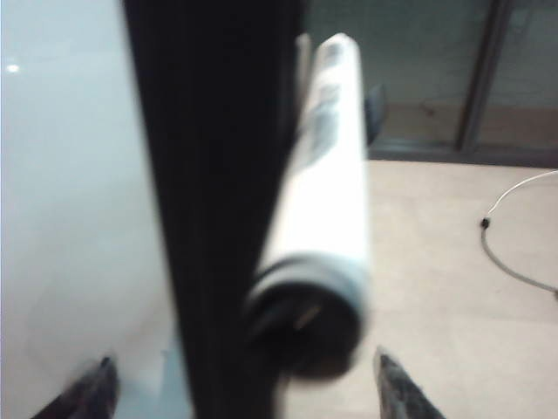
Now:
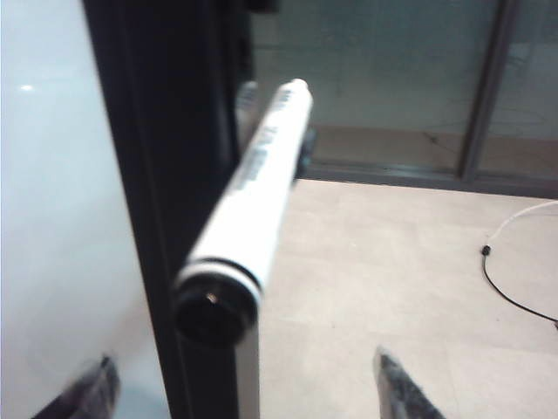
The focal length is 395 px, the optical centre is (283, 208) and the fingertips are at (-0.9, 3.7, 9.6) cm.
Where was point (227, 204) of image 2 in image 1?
[299, 185]
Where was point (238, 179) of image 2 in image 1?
[305, 151]
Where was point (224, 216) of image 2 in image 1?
[298, 201]
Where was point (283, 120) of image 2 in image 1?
[342, 76]
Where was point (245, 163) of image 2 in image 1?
[309, 131]
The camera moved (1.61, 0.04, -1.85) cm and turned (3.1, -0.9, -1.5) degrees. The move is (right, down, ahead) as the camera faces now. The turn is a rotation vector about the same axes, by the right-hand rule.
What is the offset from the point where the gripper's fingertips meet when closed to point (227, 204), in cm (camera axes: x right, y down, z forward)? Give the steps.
Match in image 1: (299, 185)
Lens distortion: small
Without the rotation = (299, 185) rotated by (-3.1, 0.9, 1.5) degrees = (306, 207)
Disparity in x = 306 - 227 = 79 px
Pixels from centre = 306 - 283 = 23 px
Depth = (focal length * move right - pixels from centre * move ahead) / disparity = (395 * 1.61 - 23 * (-1.85)) / 79 = (635.95 - (-42.55)) / 79 = 678.5 / 79 = 8.6 cm
Right of the camera = (x - centre x) * depth / focal length = (227 - 283) * 8.6 / 395 = -1.2 cm
Down from the camera = (y - centre y) * depth / focal length = (204 - 208) * 8.6 / 395 = -0.1 cm
From the fingertips = (right, down, depth) - fingertips = (-1.2, -0.1, 8.6) - (-0.9, 3.7, 9.6) = (-0.3, -3.8, -1.0) cm
Between the fingers? no
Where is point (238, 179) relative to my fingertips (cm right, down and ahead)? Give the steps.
Match in image 1: (305, 151)
Lens distortion: small
Without the rotation = (305, 151) rotated by (-3.1, 0.9, 1.5) degrees = (312, 173)
Disparity in x = 312 - 238 = 74 px
Pixels from centre = 312 - 283 = 29 px
Depth = (focal length * move right - pixels from centre * move ahead) / disparity = (395 * 1.61 - 29 * (-1.85)) / 74 = (635.95 - (-53.65)) / 74 = 689.6 / 74 = 9.3 cm
Right of the camera = (x - centre x) * depth / focal length = (238 - 283) * 9.3 / 395 = -1.1 cm
Down from the camera = (y - centre y) * depth / focal length = (179 - 208) * 9.3 / 395 = -0.7 cm
From the fingertips = (right, down, depth) - fingertips = (-1.1, -0.7, 9.3) - (-0.9, 3.7, 9.6) = (-0.2, -4.4, -0.3) cm
Between the fingers? no
